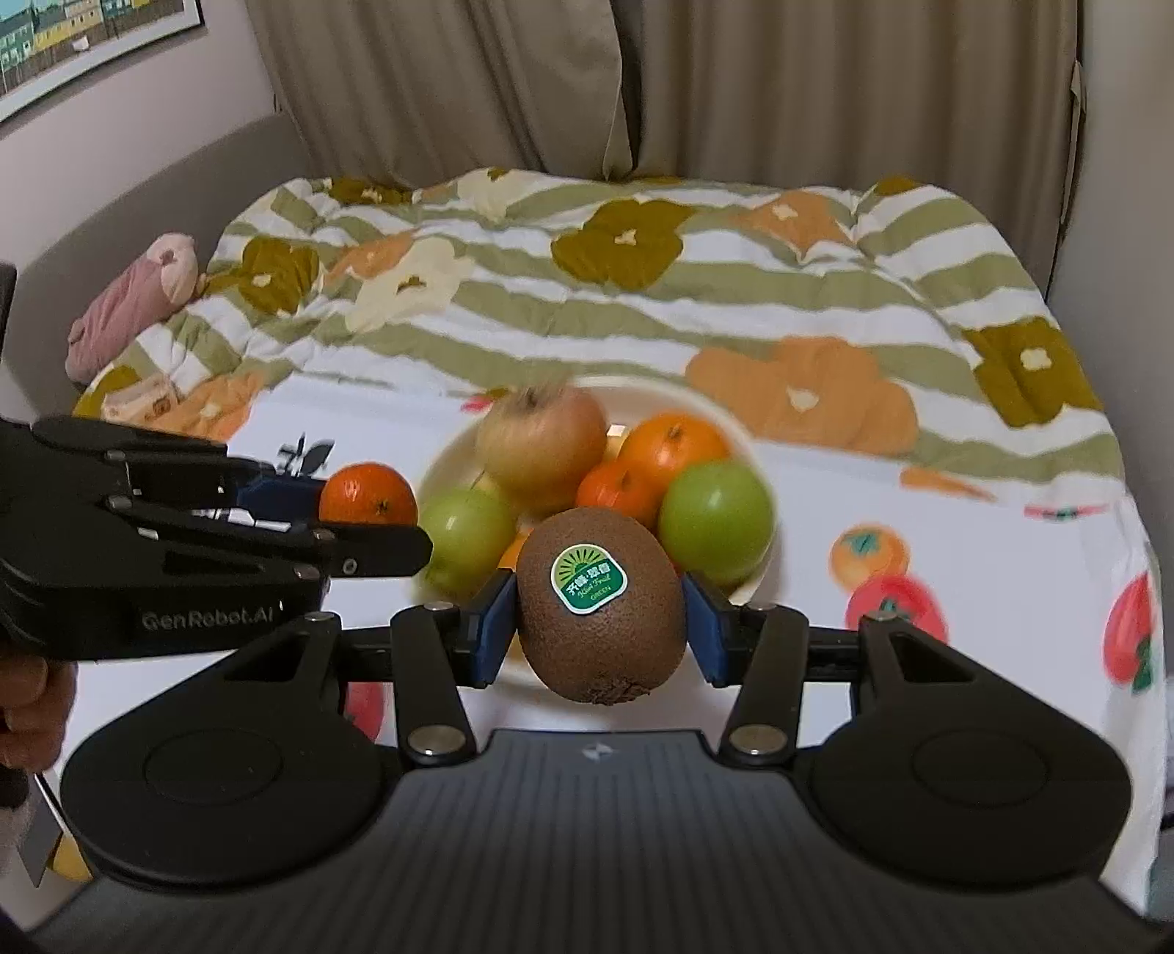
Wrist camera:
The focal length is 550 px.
**For the pink plush toy located at (156, 286), the stationary target, which direction must the kiwi located at (605, 654) be moved horizontally in the image?
1) left
2) right**
1) left

**Is the kiwi located at (605, 654) closer to the camera or farther from it than the pink plush toy located at (156, 286)?
1) closer
2) farther**
1) closer

**Down or up: in the picture, where is the pink plush toy located at (156, 286) compared with the kiwi located at (605, 654)?
1) up
2) down**
1) up

**Is the width of the kiwi located at (605, 654) under 1.7 cm?
1) No
2) Yes**
1) No

